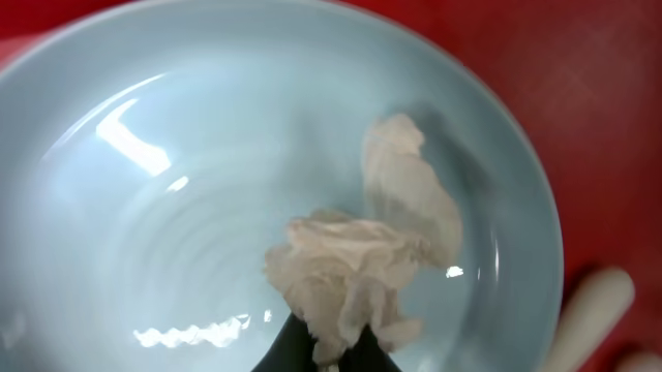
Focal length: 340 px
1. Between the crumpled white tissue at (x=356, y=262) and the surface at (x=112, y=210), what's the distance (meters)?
About 0.079 meters, straight-line.
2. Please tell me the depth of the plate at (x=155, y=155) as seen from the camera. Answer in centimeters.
I'd estimate 9.7 centimeters.
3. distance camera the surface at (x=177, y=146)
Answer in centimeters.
It's 9.7 centimeters away.
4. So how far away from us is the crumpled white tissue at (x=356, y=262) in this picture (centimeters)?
Roughly 11.7 centimeters.
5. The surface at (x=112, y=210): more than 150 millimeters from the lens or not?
No
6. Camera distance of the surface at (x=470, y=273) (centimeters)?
It's about 11.5 centimeters away.
